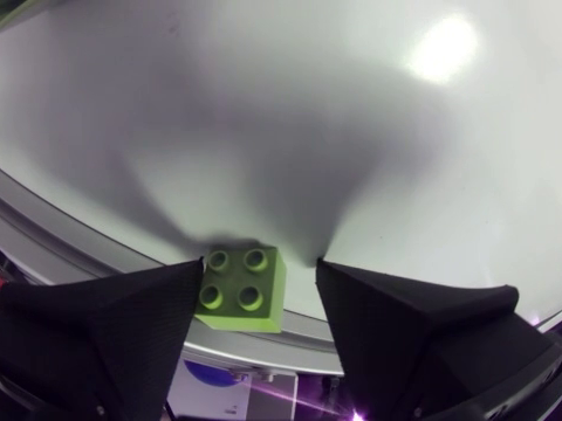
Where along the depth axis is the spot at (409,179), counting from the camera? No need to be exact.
The camera is 8 centimeters from the spot at (409,179).
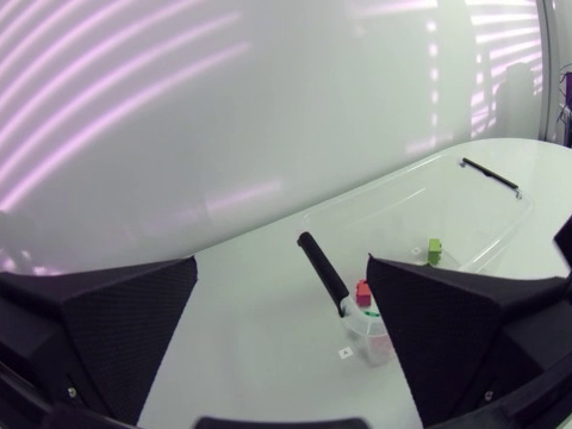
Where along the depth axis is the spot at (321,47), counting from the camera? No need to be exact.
The camera is 49 centimeters from the spot at (321,47).
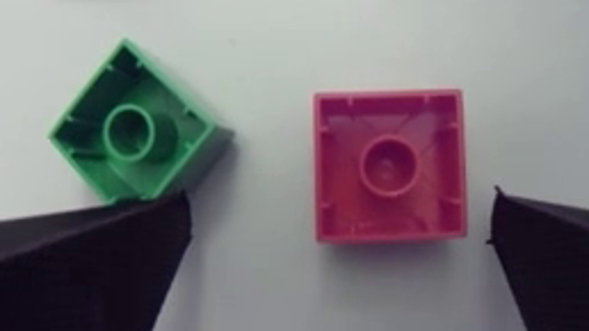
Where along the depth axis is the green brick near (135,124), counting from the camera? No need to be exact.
The camera is 12 centimeters from the green brick near (135,124).
